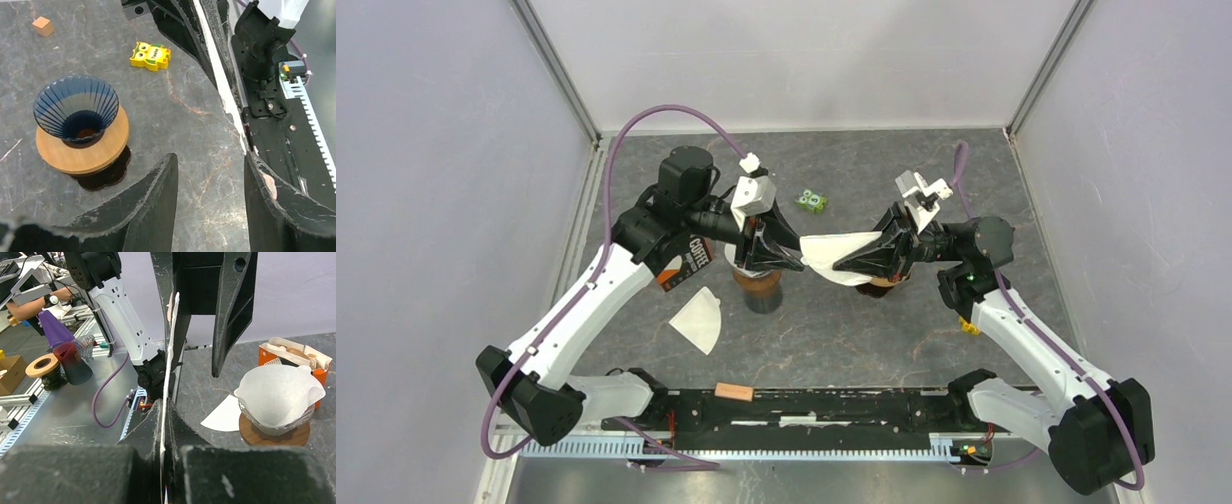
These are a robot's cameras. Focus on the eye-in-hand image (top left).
How far apart, point to point, are the empty dripper at (77, 111) and the surface at (159, 207) (m)? A rough figure will do.
Answer:
0.37 m
The empty dripper at (77, 111) and the surface at (322, 209): which one is nearer to the camera?
Answer:
the surface at (322, 209)
Of the surface at (159, 207) and the surface at (206, 223), which is a longer way from the camera?
Answer:
the surface at (206, 223)
